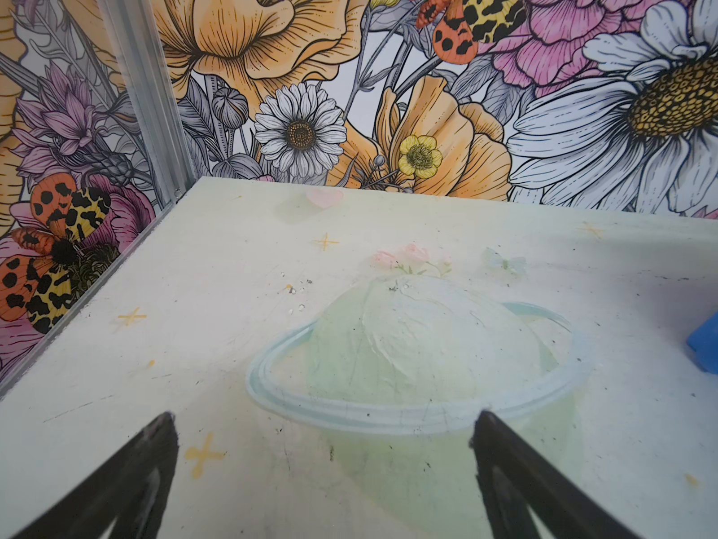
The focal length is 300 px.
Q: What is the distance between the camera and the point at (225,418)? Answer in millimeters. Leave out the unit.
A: 196
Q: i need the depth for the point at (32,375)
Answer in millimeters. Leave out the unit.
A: 198
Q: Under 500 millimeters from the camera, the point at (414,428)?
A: Yes
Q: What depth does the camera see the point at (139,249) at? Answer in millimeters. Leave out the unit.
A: 303
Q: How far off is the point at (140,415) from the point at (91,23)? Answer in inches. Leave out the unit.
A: 14.6
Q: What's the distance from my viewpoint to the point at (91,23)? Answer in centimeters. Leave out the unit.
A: 28.3
